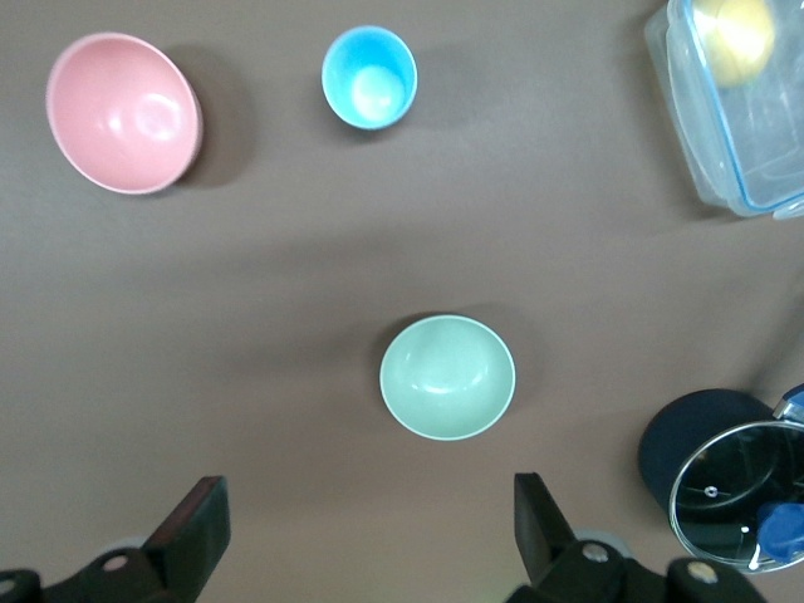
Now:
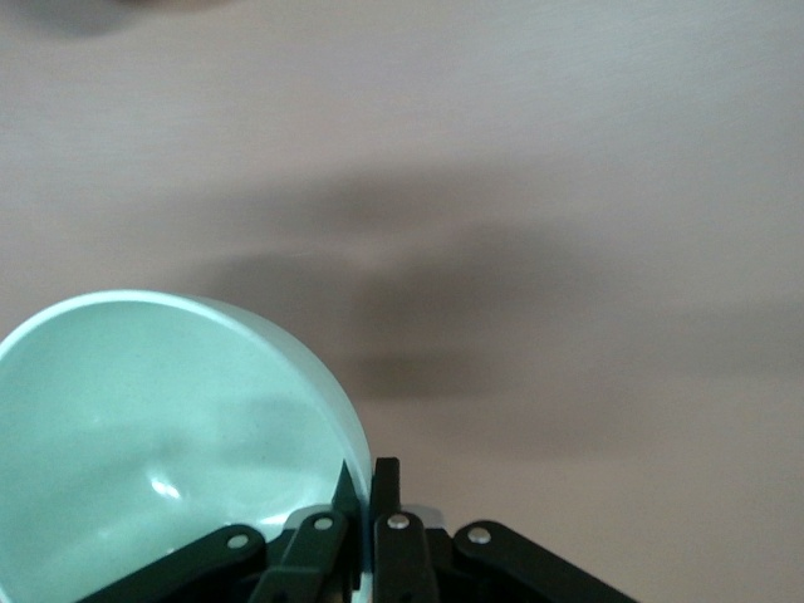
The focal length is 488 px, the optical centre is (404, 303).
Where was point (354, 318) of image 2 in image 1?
[296, 328]
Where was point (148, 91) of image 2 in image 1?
[191, 222]
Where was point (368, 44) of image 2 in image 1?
[298, 203]
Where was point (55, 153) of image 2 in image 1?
[138, 252]
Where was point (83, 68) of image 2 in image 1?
[158, 212]
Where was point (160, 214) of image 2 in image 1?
[194, 280]
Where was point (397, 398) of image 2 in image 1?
[320, 369]
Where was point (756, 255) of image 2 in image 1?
[473, 288]
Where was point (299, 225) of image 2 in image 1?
[267, 284]
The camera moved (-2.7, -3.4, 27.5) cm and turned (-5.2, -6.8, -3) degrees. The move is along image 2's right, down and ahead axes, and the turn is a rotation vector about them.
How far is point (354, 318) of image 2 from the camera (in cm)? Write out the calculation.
Match in image 1: (296, 328)
Lens distortion: small
Corrected for the turn = (296, 328) rotated by (5.2, 6.8, 3) degrees = (356, 280)
Disparity in y = 280 − 318 = -38 px
Pixels from centre = 280 − 303 = -23 px
Depth = (focal length × move down − pixels from centre × move ahead) ÷ disparity = (488 × (-3.4) − (-23) × 27.5) ÷ (-38) = (-1659.2 − (-632.5)) ÷ (-38) = -1026.7 ÷ (-38) = 27.0 cm
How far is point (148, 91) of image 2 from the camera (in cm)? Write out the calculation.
Match in image 1: (191, 222)
Lens distortion: small
Corrected for the turn = (191, 222) rotated by (5.2, 6.8, 3) degrees = (259, 171)
Disparity in x = 259 − 148 = 111 px
Pixels from centre = 259 − 404 = -145 px
Depth = (focal length × move right − pixels from centre × move ahead) ÷ disparity = (488 × (-2.7) − (-145) × 27.5) ÷ 111 = (-1317.6 − (-3987.5)) ÷ 111 = 2669.9 ÷ 111 = 24.1 cm
